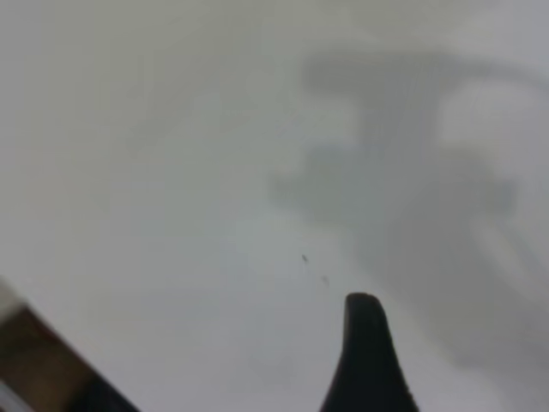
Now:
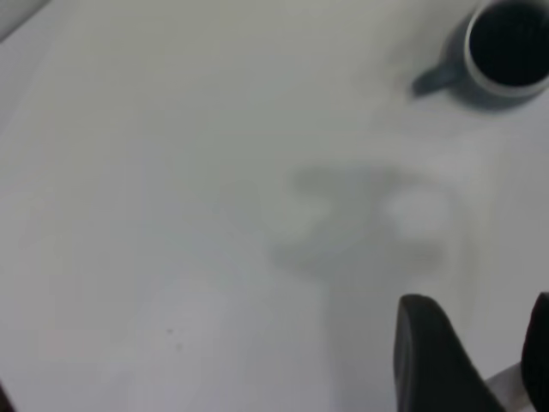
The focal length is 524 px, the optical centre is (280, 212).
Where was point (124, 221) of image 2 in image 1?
[195, 117]
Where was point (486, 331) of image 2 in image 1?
out of view
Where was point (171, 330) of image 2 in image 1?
[303, 260]
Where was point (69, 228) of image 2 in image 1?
[121, 148]
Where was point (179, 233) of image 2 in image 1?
[282, 115]
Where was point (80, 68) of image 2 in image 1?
out of view
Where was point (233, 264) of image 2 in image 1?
[378, 143]
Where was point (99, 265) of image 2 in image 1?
[178, 191]
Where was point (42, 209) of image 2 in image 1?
[75, 130]
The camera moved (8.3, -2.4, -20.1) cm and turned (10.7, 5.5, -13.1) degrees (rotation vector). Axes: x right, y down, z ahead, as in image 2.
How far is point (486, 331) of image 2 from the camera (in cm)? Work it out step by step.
Match in image 1: out of view, so can't triangulate
Depth by eye ≈ 52.2 cm
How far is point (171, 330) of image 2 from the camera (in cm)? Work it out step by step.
Match in image 1: (303, 260)
Lens distortion: small
With the camera's turn undone = (303, 260) rotated by (-10.7, -5.5, 13.1) degrees = (229, 359)
Disparity in x = 229 − 171 = 58 px
Pixels from centre = 229 − 280 = -51 px
Depth = (focal length × move right − pixels from centre × move ahead) / disparity = (524 × 8.3 − (-51) × (-20.1)) / 58 = (4349.2 − 1025.1) / 58 = 3324.1 / 58 = 57.3 cm
